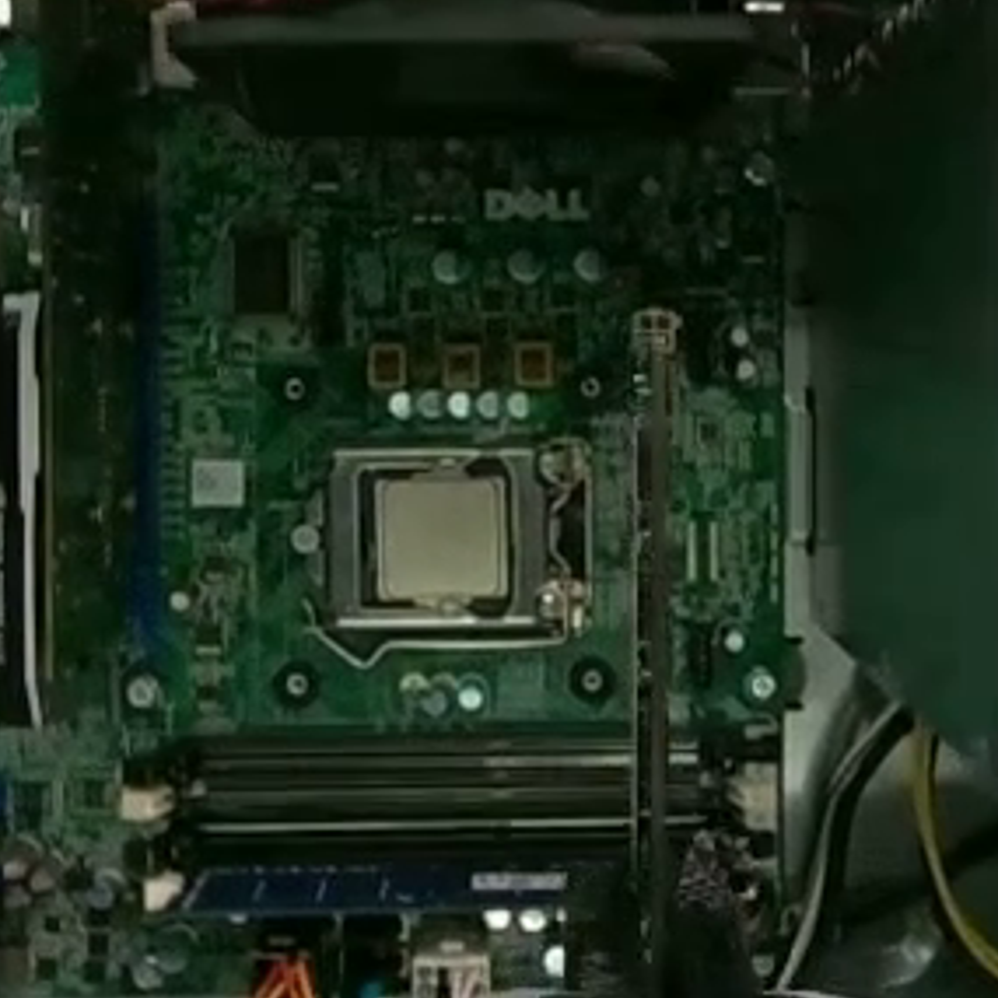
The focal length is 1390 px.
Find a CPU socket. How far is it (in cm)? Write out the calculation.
Location: (453, 544)
Endpoints: (326, 557), (585, 552)
Size in pixels = √((585 - 326)² + (557 - 552)²) = 259 px
Actual size ≈ 6.5 cm
Depth = focal length × actual size / size in pixels = 1390 × 6.5 / 259 = 34.9 cm
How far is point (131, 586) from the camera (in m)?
0.33
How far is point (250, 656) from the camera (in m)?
0.35
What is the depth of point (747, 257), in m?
0.36
